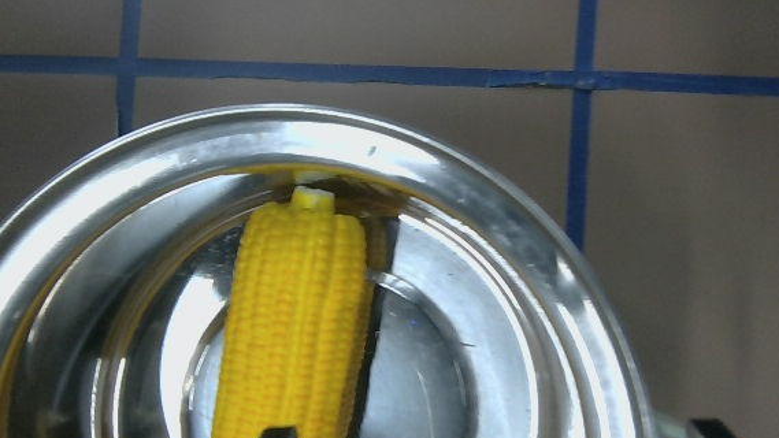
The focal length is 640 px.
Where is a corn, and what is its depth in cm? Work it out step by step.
Pixel: (296, 326)
Opposite edges: (224, 349), (358, 370)
Span in pixels = √((358 - 224)² + (370 - 349)²) = 136 px
Actual span ≈ 5.8 cm
Depth = focal length × actual span / span in pixels = 640 × 5.8 / 136 = 27.3 cm
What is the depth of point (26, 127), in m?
0.339
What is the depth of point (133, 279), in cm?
26.6
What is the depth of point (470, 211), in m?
0.218
